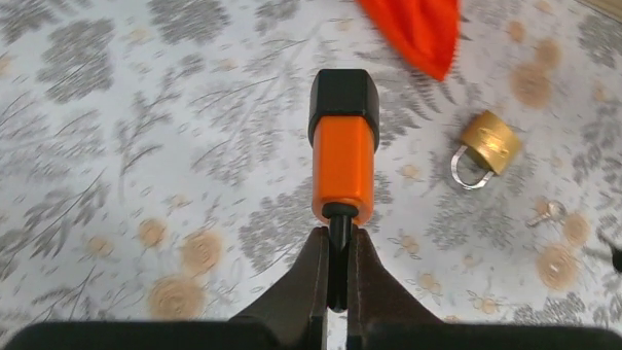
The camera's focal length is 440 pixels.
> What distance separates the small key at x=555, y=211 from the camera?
409mm
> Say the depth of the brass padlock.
385mm
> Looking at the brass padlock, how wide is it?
67mm
